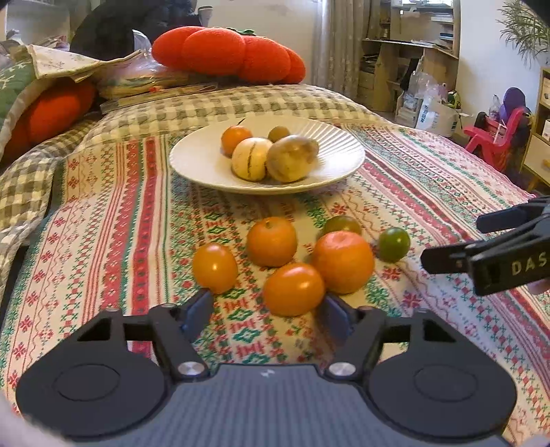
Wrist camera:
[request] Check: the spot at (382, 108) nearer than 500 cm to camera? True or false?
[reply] True
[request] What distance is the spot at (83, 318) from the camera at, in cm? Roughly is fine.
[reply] 15 cm
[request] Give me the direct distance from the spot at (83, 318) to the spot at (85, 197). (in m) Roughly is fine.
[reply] 0.20 m
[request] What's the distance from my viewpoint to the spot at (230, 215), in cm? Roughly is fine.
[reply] 24 cm
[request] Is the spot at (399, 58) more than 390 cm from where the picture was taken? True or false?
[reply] False
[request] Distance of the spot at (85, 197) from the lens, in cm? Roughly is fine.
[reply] 28 cm
